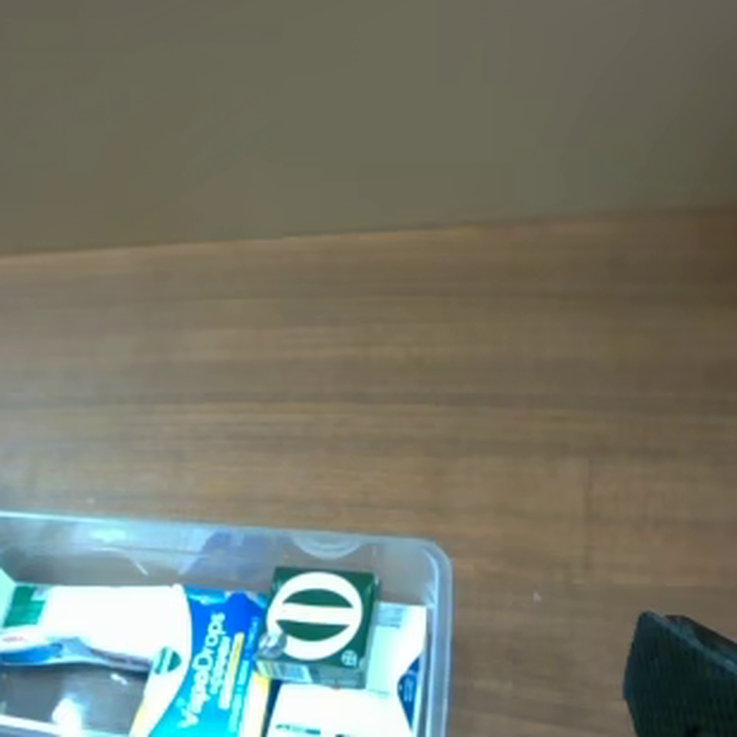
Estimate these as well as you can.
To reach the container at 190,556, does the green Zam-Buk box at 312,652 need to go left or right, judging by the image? left
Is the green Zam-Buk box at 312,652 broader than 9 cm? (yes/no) no
